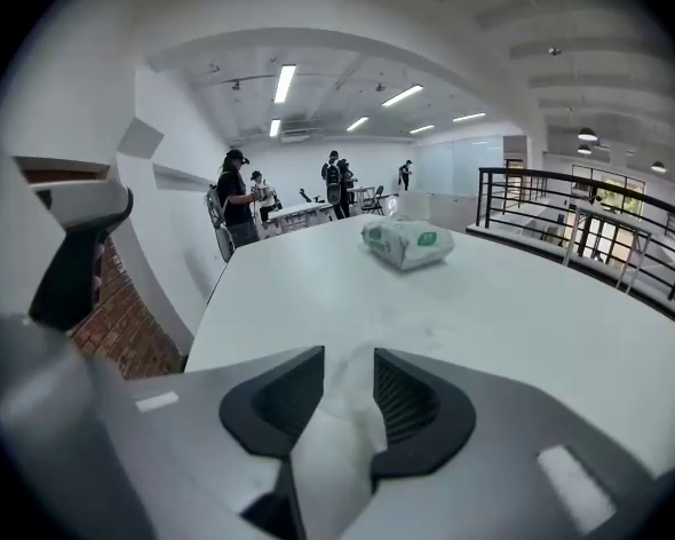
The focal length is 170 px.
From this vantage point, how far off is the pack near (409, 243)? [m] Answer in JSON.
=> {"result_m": 0.23}
